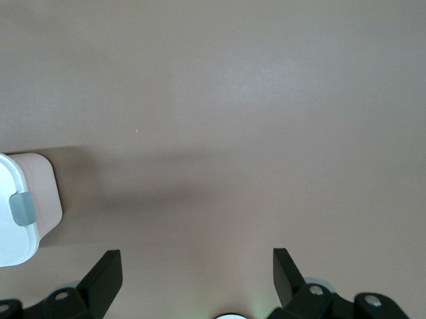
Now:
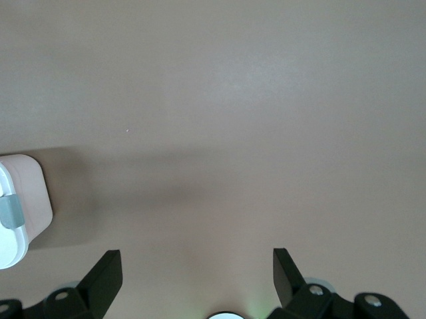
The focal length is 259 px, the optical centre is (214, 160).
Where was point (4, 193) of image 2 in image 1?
[17, 191]
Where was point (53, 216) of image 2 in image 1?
[63, 214]
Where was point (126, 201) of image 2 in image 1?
[134, 200]
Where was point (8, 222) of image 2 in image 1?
[20, 219]
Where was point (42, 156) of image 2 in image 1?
[53, 155]
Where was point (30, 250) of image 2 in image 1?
[40, 247]
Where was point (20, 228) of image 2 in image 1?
[32, 226]
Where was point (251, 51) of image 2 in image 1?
[261, 53]
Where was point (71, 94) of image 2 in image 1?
[82, 94]
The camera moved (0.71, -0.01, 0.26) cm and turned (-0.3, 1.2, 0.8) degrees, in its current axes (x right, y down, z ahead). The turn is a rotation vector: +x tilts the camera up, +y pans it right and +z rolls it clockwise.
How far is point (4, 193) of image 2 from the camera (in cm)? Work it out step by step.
In image 1: (17, 191)
Lens distortion: small
Corrected for the turn = (17, 191) rotated by (0.3, -1.2, -0.8) degrees = (9, 193)
Shift in x = 9 - 4 = 5 px, too small to triangulate
Depth ≈ 48.5 cm
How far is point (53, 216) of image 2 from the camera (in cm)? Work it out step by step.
In image 1: (63, 214)
Lens distortion: small
Corrected for the turn = (63, 214) rotated by (0.3, -1.2, -0.8) degrees = (57, 215)
Shift in x = 57 - 53 = 4 px, too small to triangulate
Depth ≈ 65.2 cm
